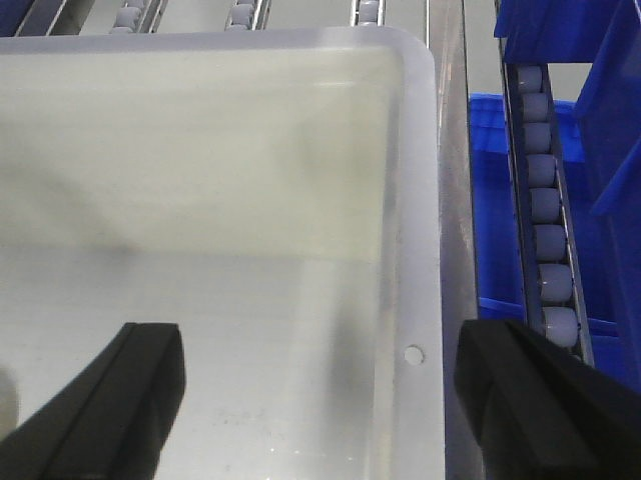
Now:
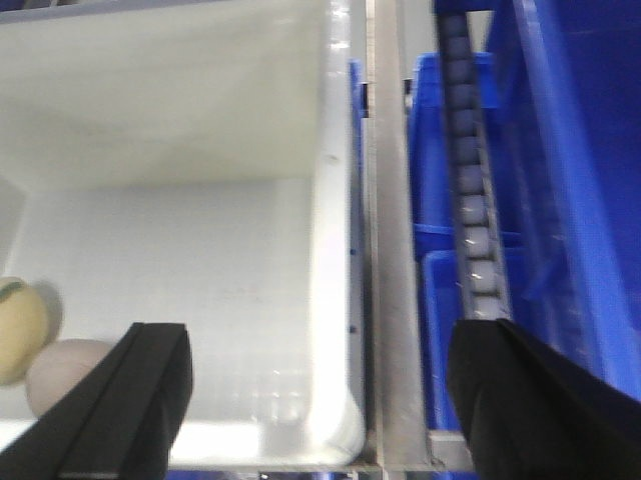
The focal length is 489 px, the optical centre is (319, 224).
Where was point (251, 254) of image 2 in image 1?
[264, 362]
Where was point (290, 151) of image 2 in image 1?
[326, 232]
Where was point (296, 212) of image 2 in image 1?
[326, 309]
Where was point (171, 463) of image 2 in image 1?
out of view
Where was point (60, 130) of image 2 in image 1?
[32, 185]
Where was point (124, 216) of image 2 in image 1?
[109, 289]
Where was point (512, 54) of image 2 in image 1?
[626, 132]
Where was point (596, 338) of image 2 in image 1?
out of view
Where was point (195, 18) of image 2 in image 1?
[217, 68]
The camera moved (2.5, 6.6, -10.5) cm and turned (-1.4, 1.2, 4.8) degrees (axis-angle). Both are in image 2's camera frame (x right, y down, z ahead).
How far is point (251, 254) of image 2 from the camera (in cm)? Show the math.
In image 1: (264, 362)
Lens distortion: small
Corrected for the turn = (264, 362) rotated by (1.4, -1.2, -4.8) degrees = (265, 354)
Parallax in y = 354 - 254 = 100 px
Pixels from centre = 354 - 224 = 130 px
Depth = (focal length * move down - pixels from centre * move ahead) / parallax = (489 * 6.6 - 130 * (-10.5)) / 100 = (3227.4 - (-1365)) / 100 = 4592.4 / 100 = 45.9 cm
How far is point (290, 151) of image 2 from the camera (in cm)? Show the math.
In image 1: (326, 232)
Lens distortion: small
Corrected for the turn = (326, 232) rotated by (1.4, -1.2, -4.8) degrees = (316, 220)
Parallax in y = 220 - 151 = 69 px
Pixels from centre = 220 - 224 = -4 px
Depth = (focal length * move down - pixels from centre * move ahead) / parallax = (489 * 6.6 - (-4) * (-10.5)) / 69 = (3227.4 - 42) / 69 = 3185.4 / 69 = 46.2 cm
